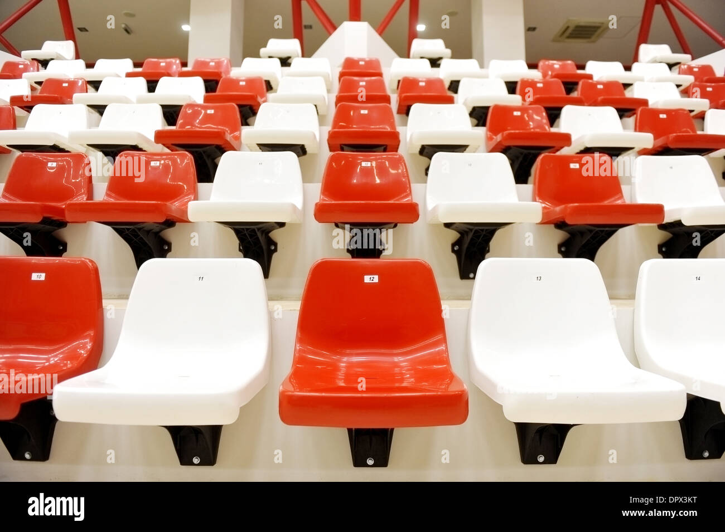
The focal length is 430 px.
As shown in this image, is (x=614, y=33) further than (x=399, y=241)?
Yes

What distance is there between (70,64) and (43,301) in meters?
3.54

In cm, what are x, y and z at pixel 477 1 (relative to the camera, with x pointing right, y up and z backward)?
(143, 327, -536)

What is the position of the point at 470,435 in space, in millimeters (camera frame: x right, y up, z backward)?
(254, -397, -1013)

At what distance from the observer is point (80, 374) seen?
3.12ft

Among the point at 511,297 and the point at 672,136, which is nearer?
the point at 511,297

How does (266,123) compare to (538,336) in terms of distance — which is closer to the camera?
(538,336)

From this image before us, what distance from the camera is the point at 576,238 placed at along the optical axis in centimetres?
133

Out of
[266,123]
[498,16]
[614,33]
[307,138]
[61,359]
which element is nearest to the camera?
[61,359]

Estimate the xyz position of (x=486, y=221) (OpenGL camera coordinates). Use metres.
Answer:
(0.34, 0.12, -1.18)

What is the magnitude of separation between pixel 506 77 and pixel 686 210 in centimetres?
235

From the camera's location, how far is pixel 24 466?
3.31ft

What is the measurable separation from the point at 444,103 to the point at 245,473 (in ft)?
6.76

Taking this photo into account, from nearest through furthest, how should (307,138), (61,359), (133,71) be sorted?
1. (61,359)
2. (307,138)
3. (133,71)

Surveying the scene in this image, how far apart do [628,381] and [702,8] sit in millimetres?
7880

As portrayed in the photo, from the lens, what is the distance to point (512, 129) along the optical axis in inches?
77.5

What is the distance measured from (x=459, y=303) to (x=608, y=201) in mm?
739

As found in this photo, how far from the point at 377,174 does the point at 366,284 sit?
604 mm

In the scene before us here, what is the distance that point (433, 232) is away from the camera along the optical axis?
1.39m

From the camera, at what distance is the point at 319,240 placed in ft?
4.56

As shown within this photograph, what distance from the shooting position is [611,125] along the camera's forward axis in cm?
208

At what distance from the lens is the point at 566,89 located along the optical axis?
330 cm

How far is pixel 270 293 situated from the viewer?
53.2 inches
